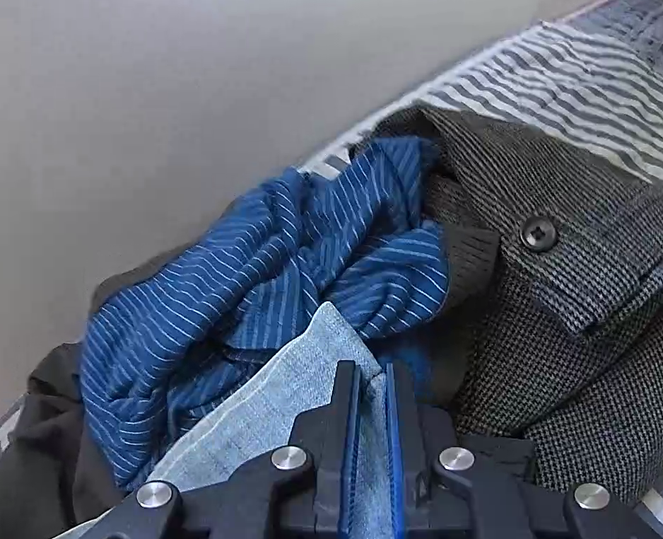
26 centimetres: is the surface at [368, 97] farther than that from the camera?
yes
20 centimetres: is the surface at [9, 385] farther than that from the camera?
yes
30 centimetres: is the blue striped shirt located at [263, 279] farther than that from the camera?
no
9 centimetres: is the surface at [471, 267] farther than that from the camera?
yes
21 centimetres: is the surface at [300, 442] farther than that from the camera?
no
